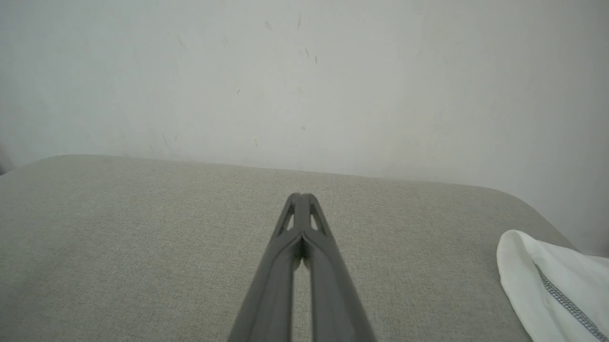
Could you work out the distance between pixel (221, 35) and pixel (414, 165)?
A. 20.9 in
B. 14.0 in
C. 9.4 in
A
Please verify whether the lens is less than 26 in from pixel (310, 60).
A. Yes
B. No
A
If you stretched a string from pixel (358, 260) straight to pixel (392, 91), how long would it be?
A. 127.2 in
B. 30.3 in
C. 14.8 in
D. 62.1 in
C
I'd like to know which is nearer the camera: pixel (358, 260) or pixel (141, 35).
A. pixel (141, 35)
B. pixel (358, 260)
B
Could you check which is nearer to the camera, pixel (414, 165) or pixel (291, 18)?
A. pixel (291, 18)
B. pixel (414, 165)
A
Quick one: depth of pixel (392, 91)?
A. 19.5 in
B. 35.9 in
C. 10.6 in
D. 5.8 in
A
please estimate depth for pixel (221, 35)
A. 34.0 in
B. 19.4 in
B
